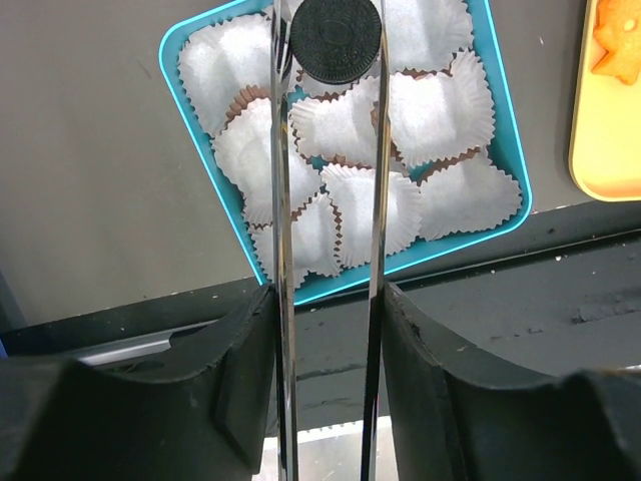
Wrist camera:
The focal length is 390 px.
Q1. What's the length of the vector from the point at (30,57) to the blue box located at (450,245)?
A1. Best guess: 12.6 in.

Q2. Give me the direct distance from the point at (323,43) to the point at (17,114).
A2. 11.0 in

Q3. Along the viewing direction, how far away is the point at (17,114)?
A3. The camera is 11.1 in from the point at (17,114).

Q4. farther from camera: the blue box located at (450,245) than the point at (609,306)? True or false?
A4. false

